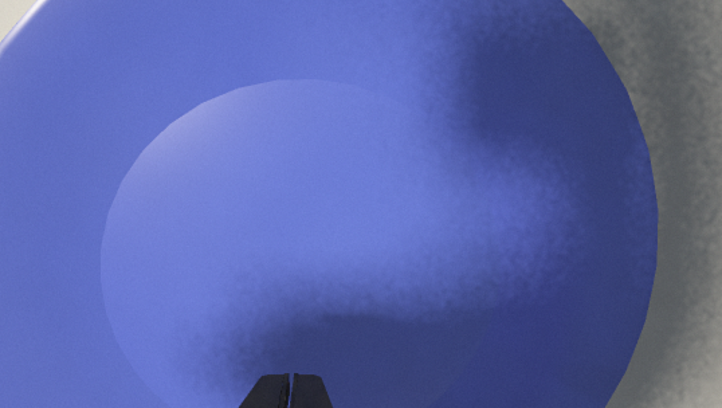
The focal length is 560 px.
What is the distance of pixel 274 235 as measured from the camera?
0.15 meters

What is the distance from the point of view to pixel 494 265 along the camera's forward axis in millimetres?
158

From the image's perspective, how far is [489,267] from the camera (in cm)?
15.8

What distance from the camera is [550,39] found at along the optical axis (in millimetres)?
127

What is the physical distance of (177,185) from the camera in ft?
0.46

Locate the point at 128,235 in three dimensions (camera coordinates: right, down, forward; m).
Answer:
(-0.063, 0.008, 0.142)

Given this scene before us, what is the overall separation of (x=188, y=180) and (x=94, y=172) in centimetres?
2.5

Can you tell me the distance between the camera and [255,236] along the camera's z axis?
147mm

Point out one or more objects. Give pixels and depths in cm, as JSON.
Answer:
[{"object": "plate", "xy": [299, 211], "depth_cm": 14.6}]

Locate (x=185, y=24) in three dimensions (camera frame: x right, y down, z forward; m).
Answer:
(-0.041, -0.043, 0.123)

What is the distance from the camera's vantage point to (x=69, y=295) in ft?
0.46

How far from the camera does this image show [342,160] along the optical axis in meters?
0.14
